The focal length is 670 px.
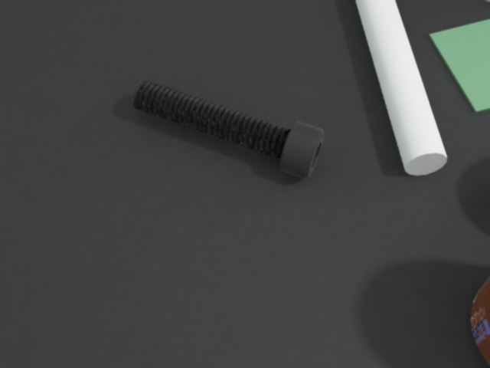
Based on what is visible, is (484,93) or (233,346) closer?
(233,346)

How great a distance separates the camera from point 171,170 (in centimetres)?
41.1

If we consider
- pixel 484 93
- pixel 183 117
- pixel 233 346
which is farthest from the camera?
pixel 484 93

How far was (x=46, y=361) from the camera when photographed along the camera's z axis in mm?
352

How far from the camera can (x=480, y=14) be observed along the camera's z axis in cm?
47.7

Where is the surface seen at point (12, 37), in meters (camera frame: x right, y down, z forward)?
(-0.161, -0.101, 0.466)

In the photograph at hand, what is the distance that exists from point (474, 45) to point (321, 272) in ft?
0.657

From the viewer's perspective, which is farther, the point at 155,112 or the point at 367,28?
the point at 367,28

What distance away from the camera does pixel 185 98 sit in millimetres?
411

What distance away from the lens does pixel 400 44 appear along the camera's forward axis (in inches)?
16.88

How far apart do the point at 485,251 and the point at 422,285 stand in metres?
0.044

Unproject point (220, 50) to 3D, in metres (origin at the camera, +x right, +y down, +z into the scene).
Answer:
(-0.016, -0.091, 0.459)

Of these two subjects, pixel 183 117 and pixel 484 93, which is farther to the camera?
pixel 484 93

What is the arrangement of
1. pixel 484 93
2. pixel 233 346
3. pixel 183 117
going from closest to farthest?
pixel 233 346, pixel 183 117, pixel 484 93

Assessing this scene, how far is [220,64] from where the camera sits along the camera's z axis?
0.453m

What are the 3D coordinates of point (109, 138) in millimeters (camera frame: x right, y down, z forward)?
(-85, -29, 423)

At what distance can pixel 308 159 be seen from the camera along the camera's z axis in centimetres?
38.4

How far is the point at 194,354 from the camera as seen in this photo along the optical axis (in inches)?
13.93

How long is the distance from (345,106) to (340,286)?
0.409ft

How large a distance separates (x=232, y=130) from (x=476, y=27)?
19.6 cm

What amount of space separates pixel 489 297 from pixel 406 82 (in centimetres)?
14.6

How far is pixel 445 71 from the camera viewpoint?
1.477ft
